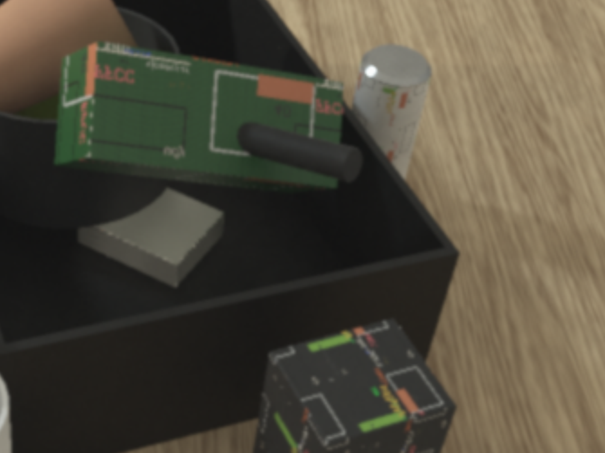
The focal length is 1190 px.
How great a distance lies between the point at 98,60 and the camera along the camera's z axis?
74.3 centimetres

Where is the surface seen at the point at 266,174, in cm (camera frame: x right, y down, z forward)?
(-2.4, -3.5, 80.3)

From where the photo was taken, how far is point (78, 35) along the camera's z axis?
82.6cm

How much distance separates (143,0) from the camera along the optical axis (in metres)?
1.02

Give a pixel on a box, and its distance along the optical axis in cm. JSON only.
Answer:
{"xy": [345, 444], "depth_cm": 63.2}

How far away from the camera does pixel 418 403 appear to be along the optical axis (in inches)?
25.78

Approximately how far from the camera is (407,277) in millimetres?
761

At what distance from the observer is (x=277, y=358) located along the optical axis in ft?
2.18

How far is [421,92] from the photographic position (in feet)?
2.94

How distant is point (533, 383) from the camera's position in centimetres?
85.6

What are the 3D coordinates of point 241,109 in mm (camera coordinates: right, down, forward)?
(-41, -78, 794)
